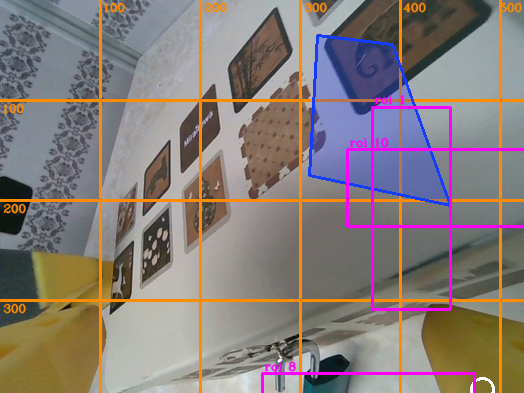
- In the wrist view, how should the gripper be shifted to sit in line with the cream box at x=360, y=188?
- Right 2.7 cm; up 3.7 cm
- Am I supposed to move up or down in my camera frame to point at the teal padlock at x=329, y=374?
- Down
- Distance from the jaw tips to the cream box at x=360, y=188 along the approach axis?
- 1.2 cm
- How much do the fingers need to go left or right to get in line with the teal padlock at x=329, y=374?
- Right 3.1 cm
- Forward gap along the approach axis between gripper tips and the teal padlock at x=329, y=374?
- 3.0 cm
